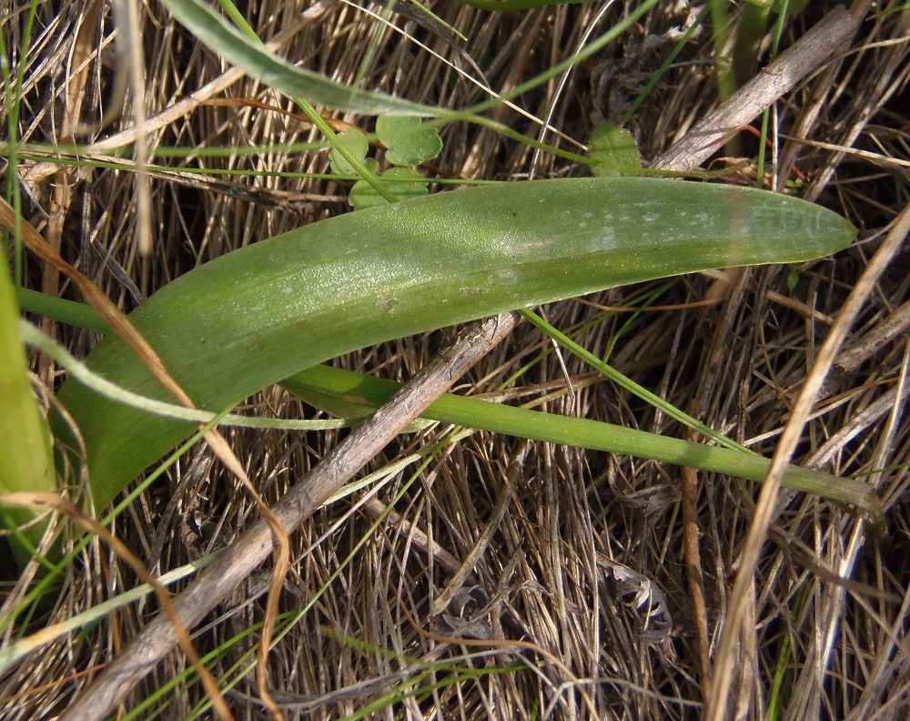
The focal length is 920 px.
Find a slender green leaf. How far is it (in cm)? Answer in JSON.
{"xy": [577, 433], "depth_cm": 11.9}
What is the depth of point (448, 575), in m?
0.13
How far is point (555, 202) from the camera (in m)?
0.11
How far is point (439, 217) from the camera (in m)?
0.11
